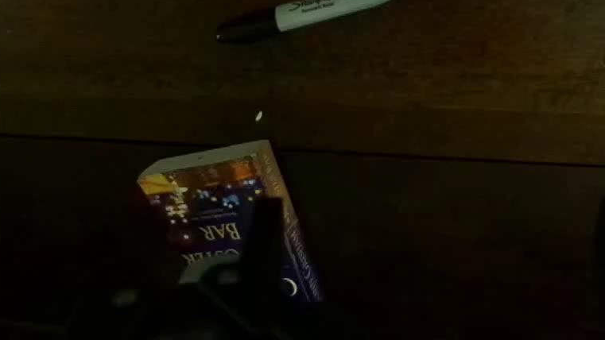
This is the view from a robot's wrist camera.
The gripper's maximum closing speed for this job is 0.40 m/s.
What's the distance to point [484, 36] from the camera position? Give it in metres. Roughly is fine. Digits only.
0.38
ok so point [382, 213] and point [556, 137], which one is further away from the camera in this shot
point [382, 213]
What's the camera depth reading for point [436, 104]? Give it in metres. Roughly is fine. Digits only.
0.42
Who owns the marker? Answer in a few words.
Can't tell from the photo.
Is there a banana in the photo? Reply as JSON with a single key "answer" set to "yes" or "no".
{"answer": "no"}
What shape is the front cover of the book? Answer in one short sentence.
The front cover is rectangular.
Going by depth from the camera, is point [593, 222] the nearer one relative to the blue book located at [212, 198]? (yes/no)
yes
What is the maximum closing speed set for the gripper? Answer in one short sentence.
The maximum closing speed is 0.40 m/s.
